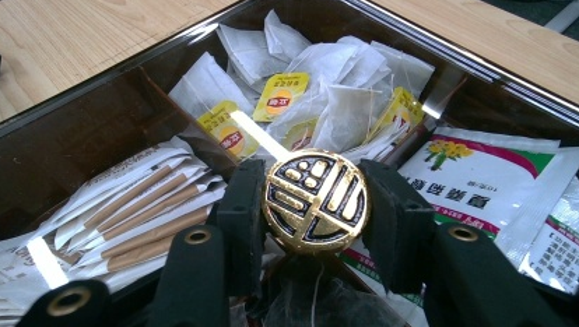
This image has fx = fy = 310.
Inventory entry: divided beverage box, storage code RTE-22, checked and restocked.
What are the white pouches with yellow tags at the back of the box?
They are tea bags.
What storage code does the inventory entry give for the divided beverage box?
The storage code is RTE-22.
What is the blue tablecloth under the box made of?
There is no blue tablecloth; the box sits on a bare surface that looks like light wood.
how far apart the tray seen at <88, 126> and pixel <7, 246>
Somewhere around 65 mm.
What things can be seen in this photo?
A dark divided box holding tea bags, white and brown paper packets and printed sachets, a round gold-and-black knob, black gripper fingers and a light wood-look surface.
